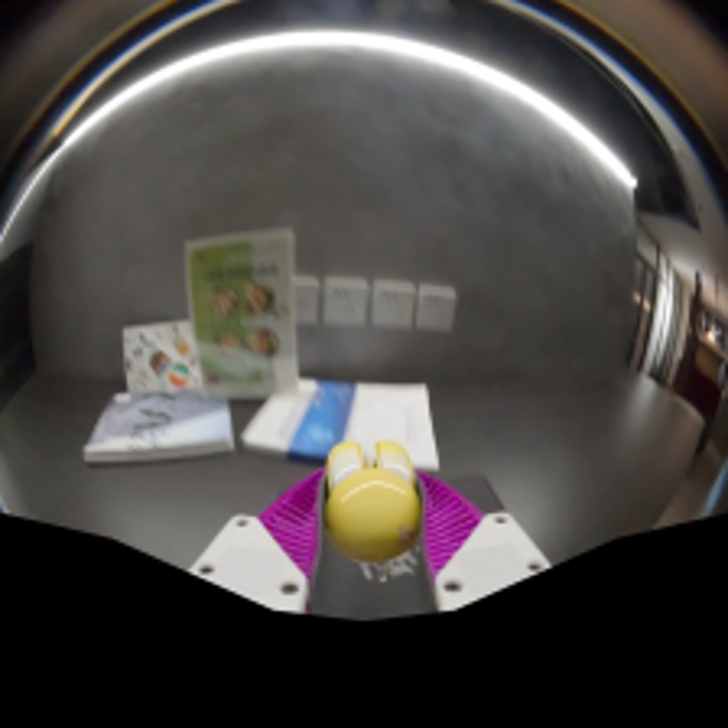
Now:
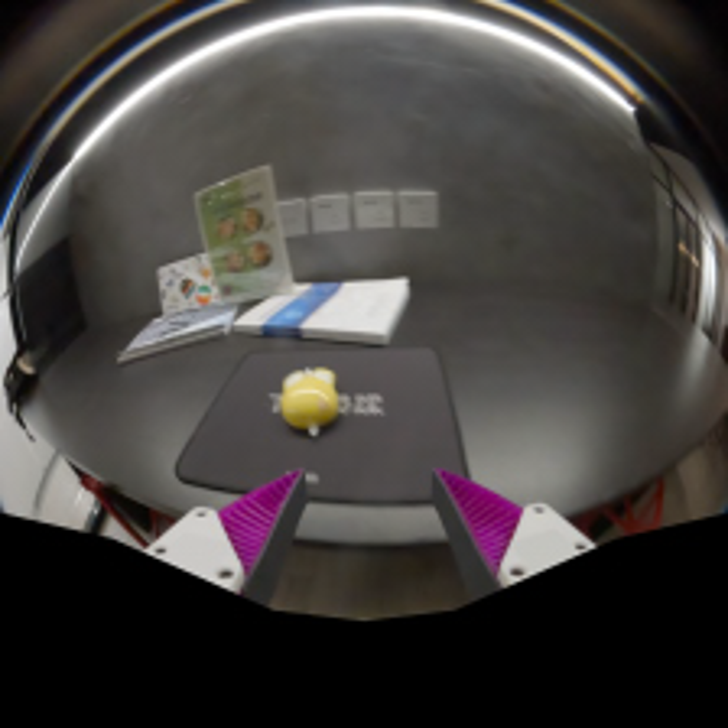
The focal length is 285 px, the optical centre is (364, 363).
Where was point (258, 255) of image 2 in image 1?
[260, 343]
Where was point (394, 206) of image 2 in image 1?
[414, 305]
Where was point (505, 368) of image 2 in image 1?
[539, 487]
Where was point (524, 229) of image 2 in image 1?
[524, 330]
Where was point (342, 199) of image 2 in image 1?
[361, 290]
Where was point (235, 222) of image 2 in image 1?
[236, 297]
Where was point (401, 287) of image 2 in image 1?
[424, 400]
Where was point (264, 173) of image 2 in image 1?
[284, 243]
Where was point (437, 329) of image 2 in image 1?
[469, 450]
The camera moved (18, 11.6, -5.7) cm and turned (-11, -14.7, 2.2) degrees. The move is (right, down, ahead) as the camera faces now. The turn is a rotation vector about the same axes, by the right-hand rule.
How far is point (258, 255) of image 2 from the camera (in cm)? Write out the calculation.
Match in image 1: (260, 343)
Lens distortion: too large to triangulate
Depth ≈ 59.0 cm
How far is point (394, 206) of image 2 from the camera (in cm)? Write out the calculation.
Match in image 1: (414, 305)
Lens distortion: too large to triangulate
Depth ≈ 58.4 cm
